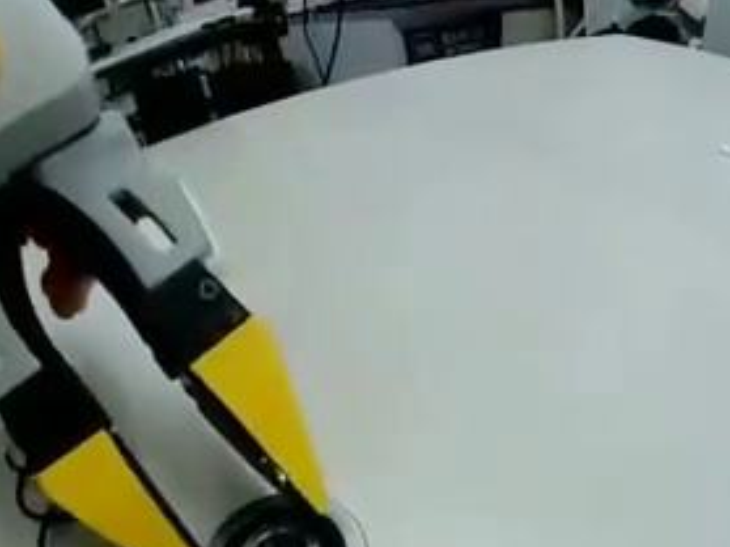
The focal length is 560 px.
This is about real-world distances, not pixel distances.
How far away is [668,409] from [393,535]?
104 millimetres

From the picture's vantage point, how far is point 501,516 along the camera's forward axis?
0.141 metres

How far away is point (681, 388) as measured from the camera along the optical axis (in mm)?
173

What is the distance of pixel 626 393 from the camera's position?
17.5 centimetres

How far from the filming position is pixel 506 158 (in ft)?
1.231

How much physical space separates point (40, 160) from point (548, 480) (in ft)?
0.574

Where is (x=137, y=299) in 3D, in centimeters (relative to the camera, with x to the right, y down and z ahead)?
(-5.6, 0.5, 12.8)

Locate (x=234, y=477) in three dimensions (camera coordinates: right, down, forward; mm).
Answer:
(-41, 65, 164)

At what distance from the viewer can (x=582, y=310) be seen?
21.9 cm

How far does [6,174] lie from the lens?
0.429ft

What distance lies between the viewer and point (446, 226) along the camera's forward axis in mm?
296

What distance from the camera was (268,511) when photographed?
12.7 centimetres

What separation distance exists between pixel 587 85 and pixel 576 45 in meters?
0.322

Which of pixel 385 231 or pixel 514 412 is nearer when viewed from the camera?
pixel 514 412

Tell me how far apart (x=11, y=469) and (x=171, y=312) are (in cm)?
12.3

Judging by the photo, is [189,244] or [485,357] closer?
[189,244]

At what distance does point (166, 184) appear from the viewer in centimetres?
14.6

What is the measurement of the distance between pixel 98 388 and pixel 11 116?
0.442 ft

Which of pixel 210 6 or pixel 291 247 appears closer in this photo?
pixel 291 247

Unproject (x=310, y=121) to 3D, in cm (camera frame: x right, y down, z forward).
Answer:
(-5.0, -14.9, 52.9)

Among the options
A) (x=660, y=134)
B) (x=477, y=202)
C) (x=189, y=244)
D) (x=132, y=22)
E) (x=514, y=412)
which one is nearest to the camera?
(x=189, y=244)

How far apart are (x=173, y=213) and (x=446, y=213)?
19.4 centimetres

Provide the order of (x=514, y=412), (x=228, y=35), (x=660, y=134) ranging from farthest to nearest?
(x=228, y=35), (x=660, y=134), (x=514, y=412)
